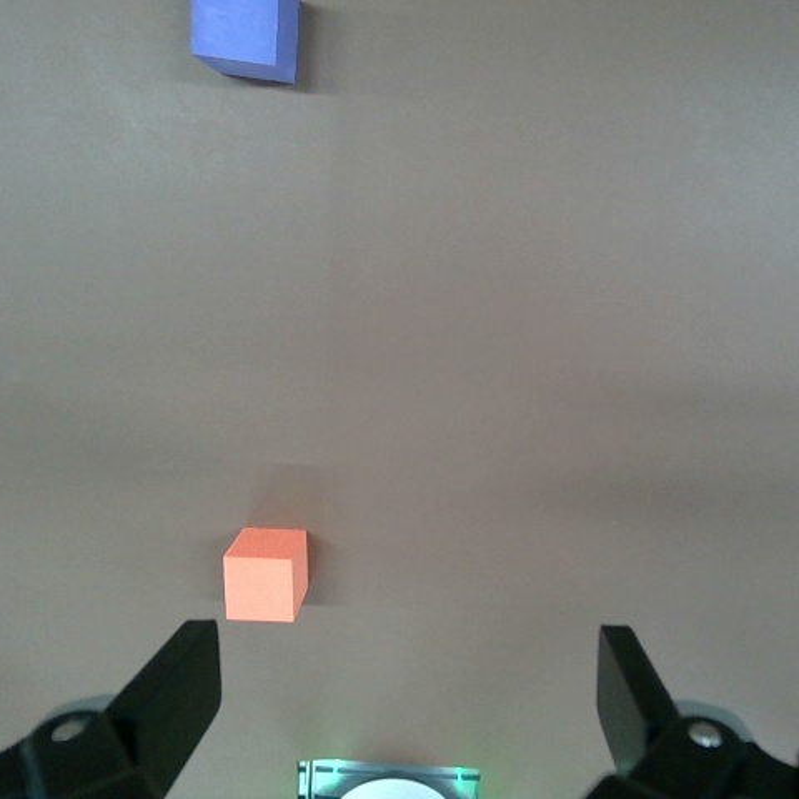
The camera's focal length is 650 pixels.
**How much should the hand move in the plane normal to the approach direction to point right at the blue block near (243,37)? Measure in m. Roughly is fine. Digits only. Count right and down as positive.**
(-0.14, -0.28)

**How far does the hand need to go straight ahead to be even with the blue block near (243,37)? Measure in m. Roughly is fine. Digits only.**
0.32

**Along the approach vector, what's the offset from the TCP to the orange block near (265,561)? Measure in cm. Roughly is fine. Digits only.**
38

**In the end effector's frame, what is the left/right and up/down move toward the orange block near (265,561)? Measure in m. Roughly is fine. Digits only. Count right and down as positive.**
(-0.15, 0.12)

